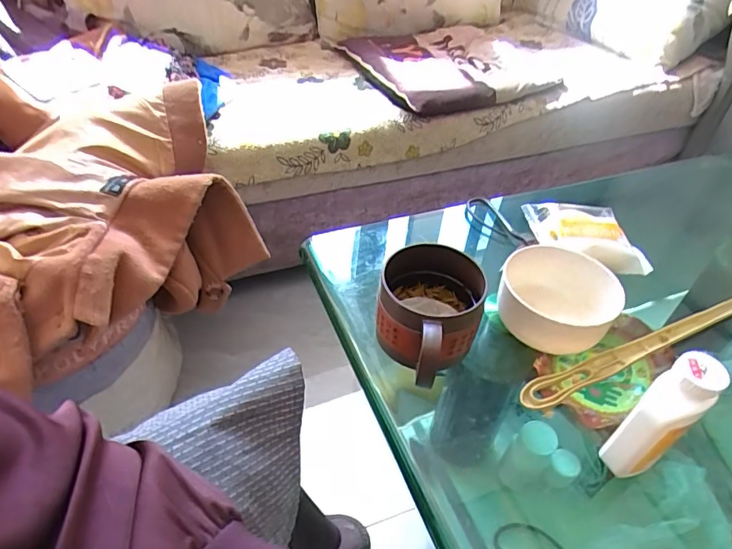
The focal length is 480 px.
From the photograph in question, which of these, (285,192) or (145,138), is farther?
(285,192)

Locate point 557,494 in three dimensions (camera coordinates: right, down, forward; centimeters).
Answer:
(25.7, 29.5, 64.9)

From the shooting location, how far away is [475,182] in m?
1.13

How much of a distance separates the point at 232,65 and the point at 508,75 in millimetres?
620

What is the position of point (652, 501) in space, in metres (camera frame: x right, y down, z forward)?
(0.361, 0.286, 0.611)

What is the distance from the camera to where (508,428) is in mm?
668

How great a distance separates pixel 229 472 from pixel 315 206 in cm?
70.9

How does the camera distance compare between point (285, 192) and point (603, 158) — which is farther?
point (603, 158)

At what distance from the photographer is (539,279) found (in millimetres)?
521

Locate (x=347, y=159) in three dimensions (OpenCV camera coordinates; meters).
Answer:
(-0.036, -0.219, 0.926)

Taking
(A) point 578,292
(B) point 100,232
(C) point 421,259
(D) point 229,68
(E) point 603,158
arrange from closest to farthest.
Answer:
(C) point 421,259 < (A) point 578,292 < (B) point 100,232 < (D) point 229,68 < (E) point 603,158

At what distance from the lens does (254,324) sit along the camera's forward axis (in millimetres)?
1052

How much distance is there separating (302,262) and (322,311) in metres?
0.12

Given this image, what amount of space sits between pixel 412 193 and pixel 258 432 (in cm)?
79.9

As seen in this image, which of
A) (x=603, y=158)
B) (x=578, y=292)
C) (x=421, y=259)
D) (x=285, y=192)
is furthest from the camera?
(x=603, y=158)

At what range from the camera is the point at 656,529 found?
1.954 ft

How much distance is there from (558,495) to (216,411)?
0.51m

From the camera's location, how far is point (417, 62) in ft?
3.76

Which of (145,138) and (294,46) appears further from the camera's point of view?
(294,46)

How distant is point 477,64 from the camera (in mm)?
1120

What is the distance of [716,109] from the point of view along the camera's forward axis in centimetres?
122.0

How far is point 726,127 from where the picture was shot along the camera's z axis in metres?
1.21

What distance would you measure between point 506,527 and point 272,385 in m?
0.44
